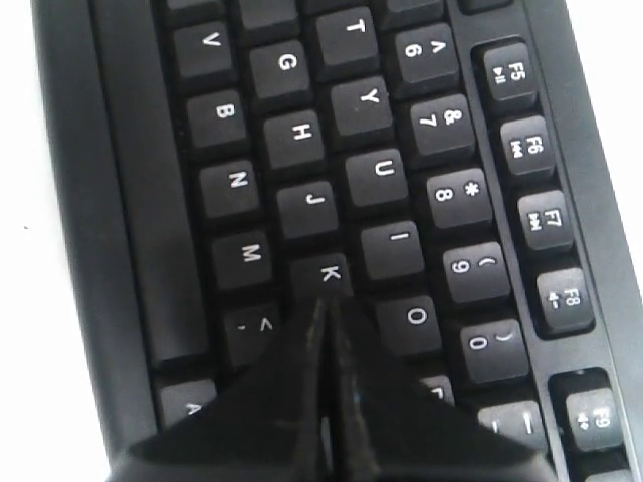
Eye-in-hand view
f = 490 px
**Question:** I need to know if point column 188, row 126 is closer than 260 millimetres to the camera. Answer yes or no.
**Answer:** yes

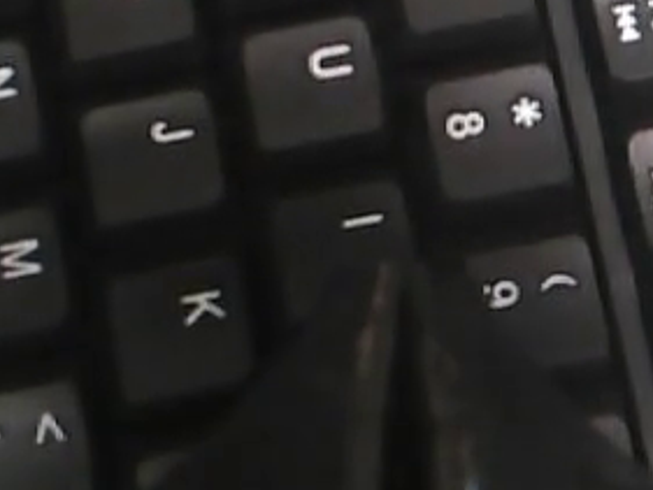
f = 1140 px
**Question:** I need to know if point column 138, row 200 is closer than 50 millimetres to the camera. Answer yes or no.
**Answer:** no

